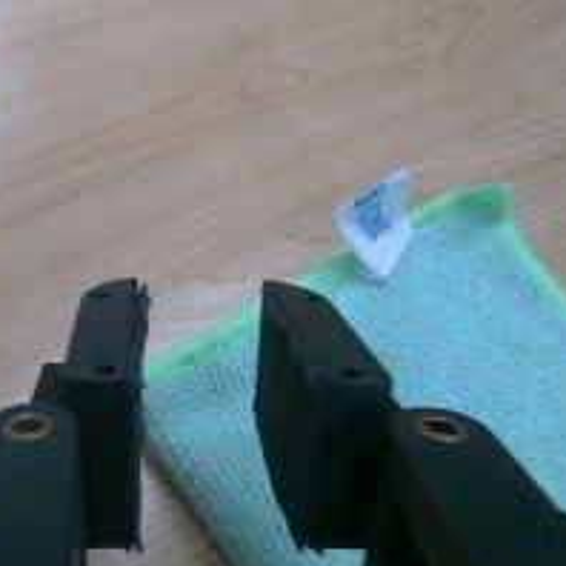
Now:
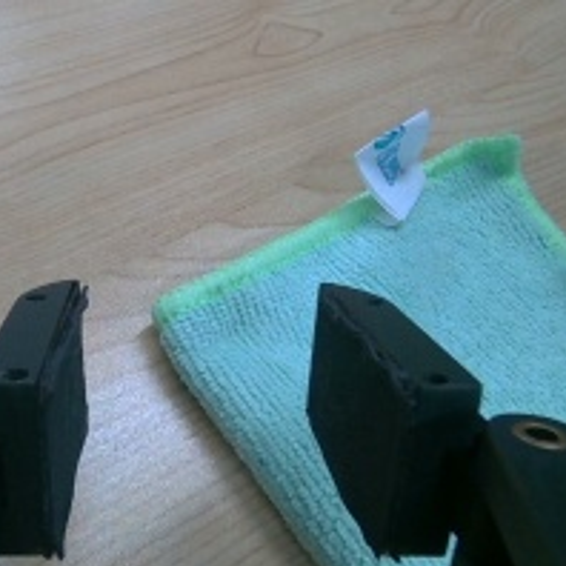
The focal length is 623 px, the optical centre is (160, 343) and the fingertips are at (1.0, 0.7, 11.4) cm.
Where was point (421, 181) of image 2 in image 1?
[408, 233]
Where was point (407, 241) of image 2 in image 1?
[392, 298]
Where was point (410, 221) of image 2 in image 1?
[395, 276]
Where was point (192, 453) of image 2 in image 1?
[165, 527]
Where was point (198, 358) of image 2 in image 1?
[170, 432]
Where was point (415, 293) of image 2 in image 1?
[400, 354]
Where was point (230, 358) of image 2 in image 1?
[202, 432]
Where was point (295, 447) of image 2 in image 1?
[268, 528]
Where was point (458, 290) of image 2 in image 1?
[446, 348]
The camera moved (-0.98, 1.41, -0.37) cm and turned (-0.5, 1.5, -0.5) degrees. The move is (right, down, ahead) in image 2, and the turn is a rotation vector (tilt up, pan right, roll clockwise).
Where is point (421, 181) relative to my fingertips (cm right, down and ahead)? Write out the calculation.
Same point in image 1: (408, 233)
Lens distortion: small
With the camera's turn undone = (408, 233) rotated by (0.5, -1.5, 0.5) degrees = (391, 231)
Shift in y = 231 - 181 = 50 px
Pixels from centre = 231 - 343 = -112 px
Depth = (focal length * move down - pixels from centre * move ahead) / shift = (623 * 1.41 - (-112) * (-0.37)) / 50 = (878.43 - 41.44) / 50 = 836.99 / 50 = 16.7 cm
Right of the camera = (x - centre x) * depth / focal length = (421 - 160) * 16.7 / 623 = 7.0 cm
Down from the camera = (y - centre y) * depth / focal length = (181 - 343) * 16.7 / 623 = -4.3 cm
Offset = (right, down, depth) - fingertips = (7.0, -4.3, 16.7) - (1.0, 0.7, 11.4) = (6.0, -5.0, 5.3) cm
Between the fingers? no
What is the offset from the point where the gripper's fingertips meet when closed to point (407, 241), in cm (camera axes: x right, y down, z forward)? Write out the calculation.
Same point in image 1: (392, 298)
Lens distortion: small
With the camera's turn undone = (392, 298) rotated by (0.5, -1.5, 0.5) degrees = (374, 295)
Shift in y = 295 - 241 = 54 px
Pixels from centre = 295 - 343 = -48 px
Depth = (focal length * move down - pixels from centre * move ahead) / shift = (623 * 1.41 - (-48) * (-0.37)) / 54 = (878.43 - 17.76) / 54 = 860.67 / 54 = 15.9 cm
Right of the camera = (x - centre x) * depth / focal length = (407 - 160) * 15.9 / 623 = 6.3 cm
Down from the camera = (y - centre y) * depth / focal length = (241 - 343) * 15.9 / 623 = -2.6 cm
Offset = (right, down, depth) - fingertips = (6.3, -2.6, 15.9) - (1.0, 0.7, 11.4) = (5.3, -3.3, 4.5) cm
Between the fingers? no
